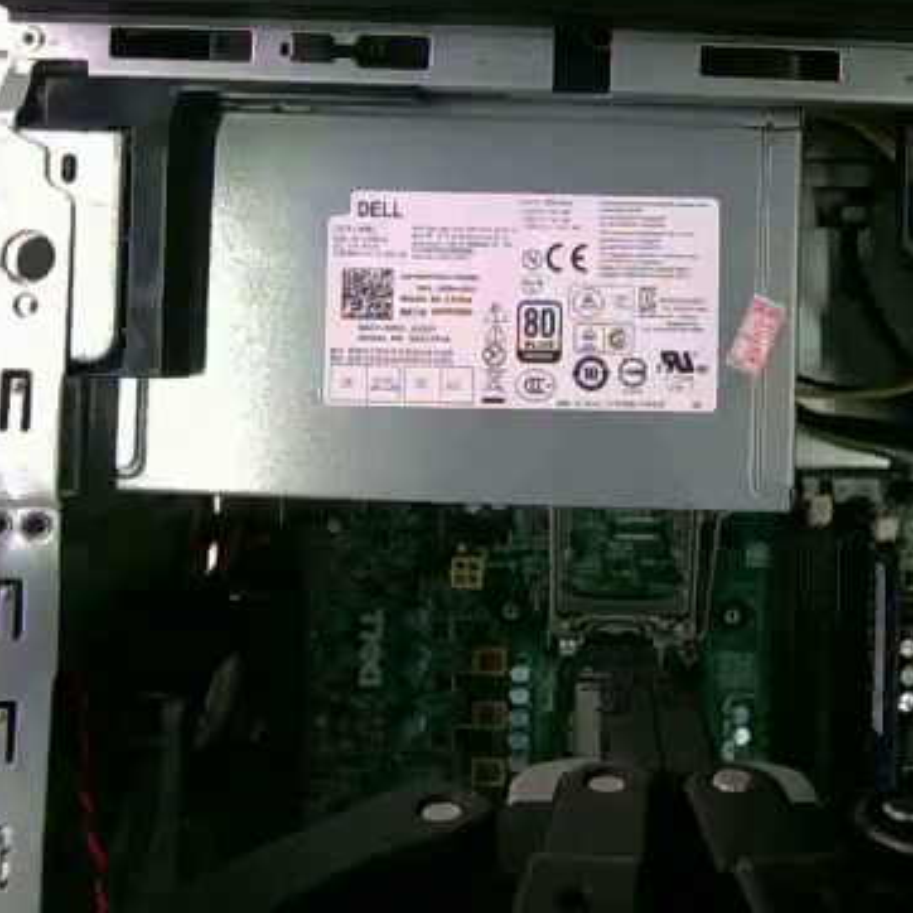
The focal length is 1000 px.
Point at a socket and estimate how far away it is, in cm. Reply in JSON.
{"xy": [619, 573], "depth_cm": 33.8}
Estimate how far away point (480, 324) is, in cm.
19.8
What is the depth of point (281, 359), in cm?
19.7
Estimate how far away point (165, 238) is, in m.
0.19
